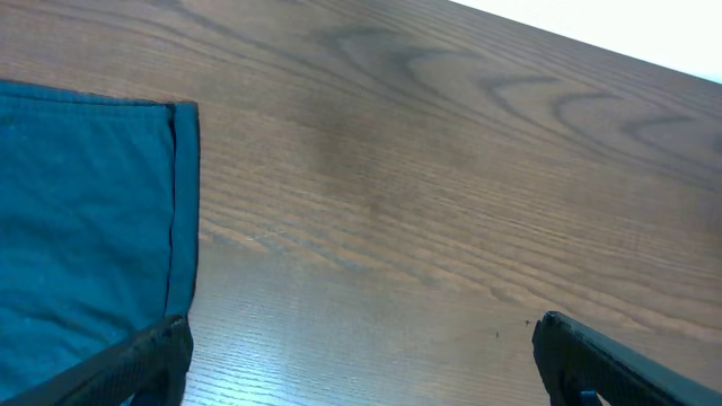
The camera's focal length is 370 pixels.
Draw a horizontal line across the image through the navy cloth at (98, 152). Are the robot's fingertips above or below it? below
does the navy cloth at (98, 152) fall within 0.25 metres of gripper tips no
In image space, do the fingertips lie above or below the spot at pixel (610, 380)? above
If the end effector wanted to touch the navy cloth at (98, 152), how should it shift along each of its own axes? 0.259 metres left, 0.040 metres down, 0.269 metres forward
